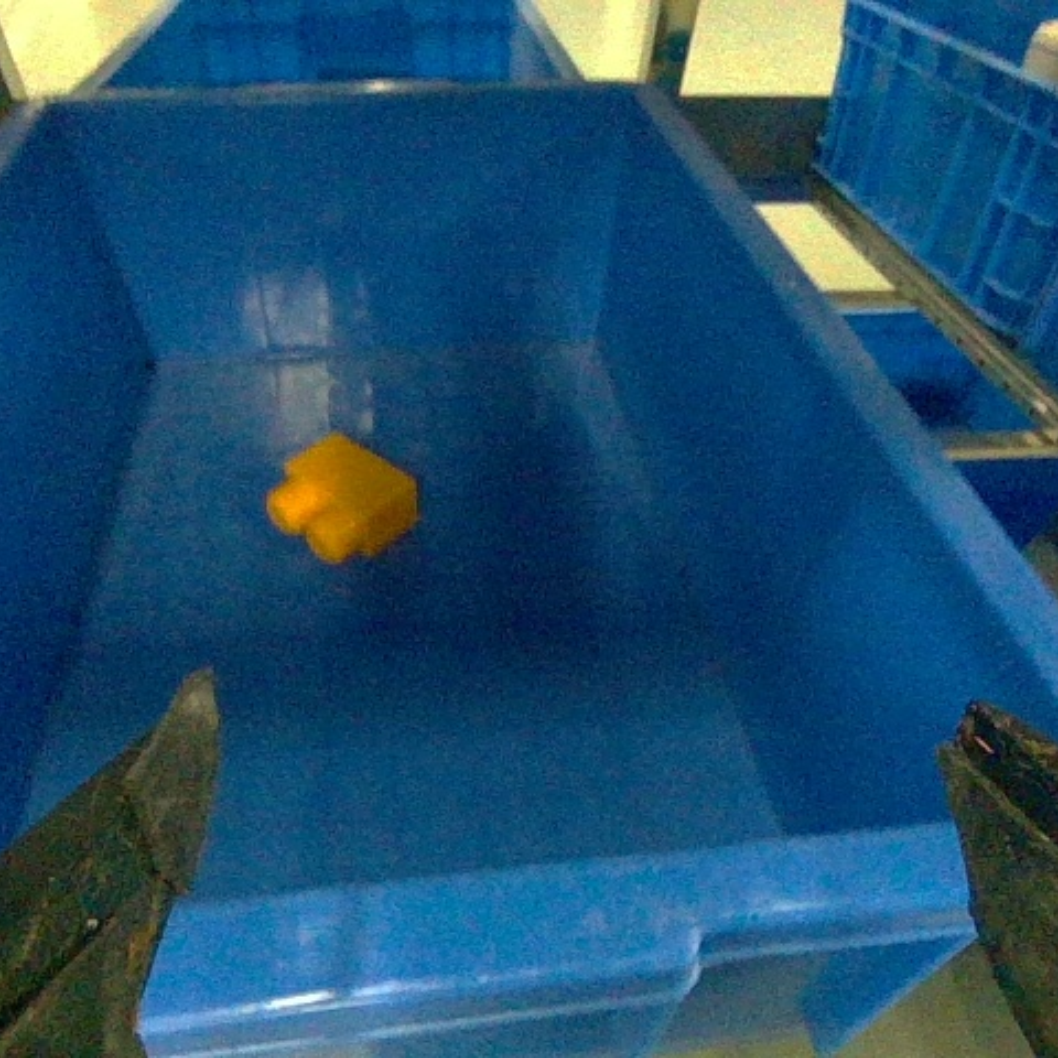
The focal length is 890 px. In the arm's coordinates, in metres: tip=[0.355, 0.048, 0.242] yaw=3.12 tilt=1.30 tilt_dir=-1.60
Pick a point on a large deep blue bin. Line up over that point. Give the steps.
Large deep blue bin: pixel (435, 935)
Spot straight below the gripper: (551, 979)
Gap right in the image ~ -0.020 m
Gap up in the image ~ 0.008 m
Image right, in the arm's axes = (cos(yaw), sin(yaw)) = (cos(3.12), sin(3.12)) = (-1.000, 0.022)
Image up, in the arm's axes = (-sin(yaw), cos(yaw)) = (-0.022, -1.000)
Move = gap right * image right + gap up * image up = -0.020 * (-1.000, 0.022) + 0.008 * (-0.022, -1.000) = (0.020, -0.008) m
Target = tip + move = (0.355, 0.048) + (0.020, -0.008) = (0.375, 0.040) m
Length of the move = sqrt(0.020**2 + (-0.008)**2) = 0.022 m
Lined up to begin with (within 0.02 m)? 0.022 >= 0.02, so no
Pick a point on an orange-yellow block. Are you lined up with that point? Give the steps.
Orange-yellow block: pixel (342, 497)
Spot straight below the gripper: (551, 979)
Gap right in the image ~ -0.084 m
Gap up in the image ~ 0.282 m
Image right, in the arm's axes = (cos(yaw), sin(yaw)) = (cos(3.12), sin(3.12)) = (-1.000, 0.022)
Image up, in the arm's axes = (-sin(yaw), cos(yaw)) = (-0.022, -1.000)
Move = gap right * image right + gap up * image up = -0.084 * (-1.000, 0.022) + 0.282 * (-0.022, -1.000) = (0.078, -0.284) m
Target = tip + move = (0.355, 0.048) + (0.078, -0.284) = (0.433, -0.236) m
Length of the move = sqrt(0.078**2 + (-0.284)**2) = 0.295 m
Lined up (within 0.02 m)? 0.295 >= 0.02, so no
